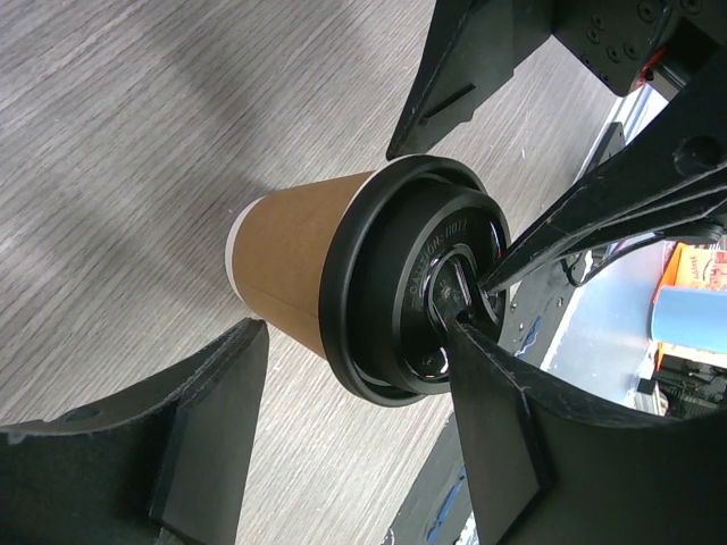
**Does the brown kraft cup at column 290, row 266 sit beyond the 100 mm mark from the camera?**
Yes

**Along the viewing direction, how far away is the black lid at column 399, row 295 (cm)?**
12.7 cm

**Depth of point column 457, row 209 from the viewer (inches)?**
5.5 in

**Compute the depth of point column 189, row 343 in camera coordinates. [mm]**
199 mm

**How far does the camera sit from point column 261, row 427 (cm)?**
23.3 cm

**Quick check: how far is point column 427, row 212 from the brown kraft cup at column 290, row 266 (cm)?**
5.2 cm

